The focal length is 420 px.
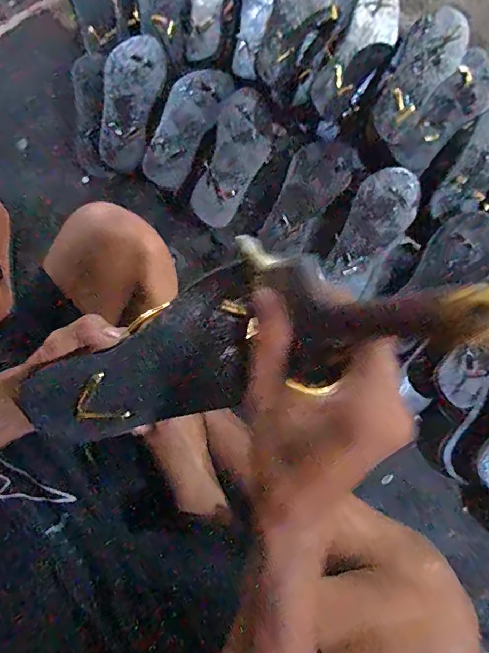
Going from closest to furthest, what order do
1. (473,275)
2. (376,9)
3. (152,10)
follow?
(473,275) < (376,9) < (152,10)

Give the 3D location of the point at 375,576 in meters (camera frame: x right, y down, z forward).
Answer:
(0.126, 0.243, 0.399)

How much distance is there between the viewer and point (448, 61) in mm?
684

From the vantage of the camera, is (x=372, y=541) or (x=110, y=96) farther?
(x=110, y=96)

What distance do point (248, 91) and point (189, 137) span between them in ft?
0.41

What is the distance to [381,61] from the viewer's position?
0.72 m

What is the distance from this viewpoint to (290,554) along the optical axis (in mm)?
437

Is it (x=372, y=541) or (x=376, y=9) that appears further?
(x=376, y=9)

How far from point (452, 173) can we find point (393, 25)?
10.50 inches

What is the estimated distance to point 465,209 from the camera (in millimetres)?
666

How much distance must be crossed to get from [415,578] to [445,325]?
33.9 cm

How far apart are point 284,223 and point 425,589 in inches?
19.87

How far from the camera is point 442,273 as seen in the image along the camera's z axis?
0.62 m

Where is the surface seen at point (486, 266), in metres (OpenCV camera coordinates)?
(0.356, -0.087, 0.631)

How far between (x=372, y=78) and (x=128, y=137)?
41.3 cm

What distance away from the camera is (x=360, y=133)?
26.41 inches

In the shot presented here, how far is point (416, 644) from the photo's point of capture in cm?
35.7

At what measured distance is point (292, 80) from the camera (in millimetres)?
726

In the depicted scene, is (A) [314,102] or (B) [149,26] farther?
(B) [149,26]

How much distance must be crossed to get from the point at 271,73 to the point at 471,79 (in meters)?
0.32

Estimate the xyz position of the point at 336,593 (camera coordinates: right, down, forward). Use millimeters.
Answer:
(89, 262, 401)

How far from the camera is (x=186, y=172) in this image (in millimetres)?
695

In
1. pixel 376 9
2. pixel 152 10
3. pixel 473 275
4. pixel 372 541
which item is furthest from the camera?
pixel 152 10
